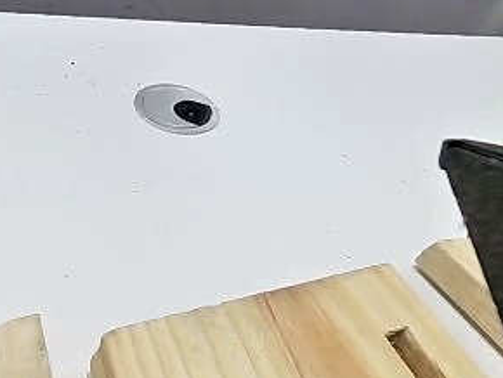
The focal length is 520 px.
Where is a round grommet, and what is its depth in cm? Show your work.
Pixel: (172, 108)
Edge pixels: (133, 102), (219, 116)
Span in pixels = sqrt((219 - 133)^2 + (116 - 102)^2) = 87 px
Actual span: about 6.0 cm
Distance from the camera = focal length * actual span / span in pixels = 520 * 6.0 / 87 = 35.9 cm
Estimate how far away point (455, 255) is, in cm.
27.4
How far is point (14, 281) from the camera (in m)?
0.22
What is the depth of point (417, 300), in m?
0.23
